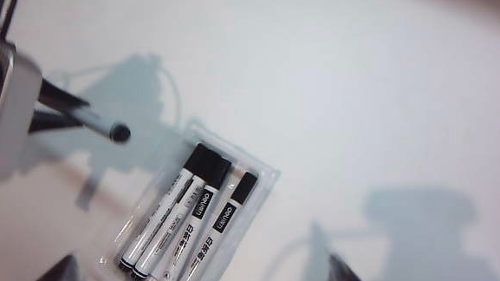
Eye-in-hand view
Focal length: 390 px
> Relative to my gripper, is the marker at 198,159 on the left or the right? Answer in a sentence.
The marker at 198,159 is positioned to the gripper's left.
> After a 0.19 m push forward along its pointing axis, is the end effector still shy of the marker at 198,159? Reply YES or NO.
YES
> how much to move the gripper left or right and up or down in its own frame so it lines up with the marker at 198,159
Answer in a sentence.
You'd move 0.040 m left and 0.188 m down.
